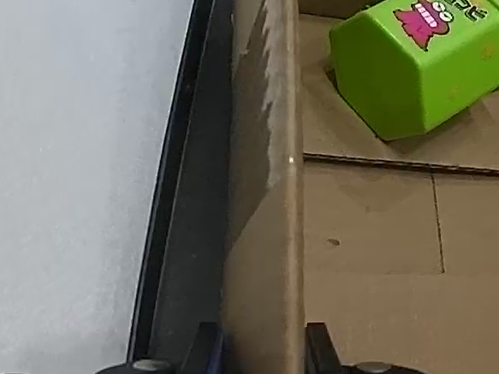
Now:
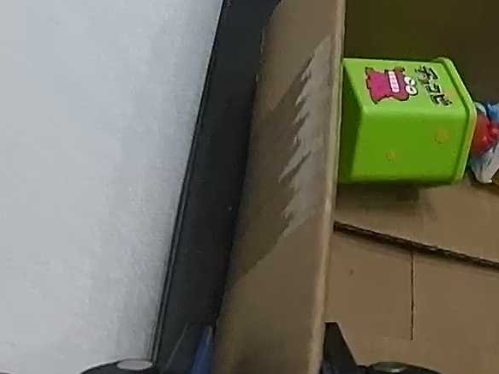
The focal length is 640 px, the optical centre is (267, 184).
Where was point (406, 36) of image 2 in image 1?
out of view
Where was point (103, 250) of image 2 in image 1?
[101, 212]
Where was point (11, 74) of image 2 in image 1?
[4, 44]
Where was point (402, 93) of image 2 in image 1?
moved
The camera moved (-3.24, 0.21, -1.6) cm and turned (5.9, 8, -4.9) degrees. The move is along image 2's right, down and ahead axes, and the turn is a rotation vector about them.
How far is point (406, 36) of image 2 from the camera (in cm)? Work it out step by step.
In image 1: out of view, so can't triangulate
Estimated depth ≈ 24.7 cm
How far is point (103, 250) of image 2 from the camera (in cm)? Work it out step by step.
In image 1: (101, 212)
Lens distortion: small
With the camera's turn undone = (101, 212) rotated by (-5.9, -8, 4.9) degrees = (-5, 262)
Disparity in x = -5 - 103 = -108 px
Pixels from centre = -5 - 267 = -272 px
Depth = (focal length · move right - pixels from centre · move ahead) / disparity = (640 · (-3.24) - (-272) · (-1.6)) / (-108) = (-2073.6 - 435.2) / (-108) = -2508.8 / (-108) = 23.2 cm
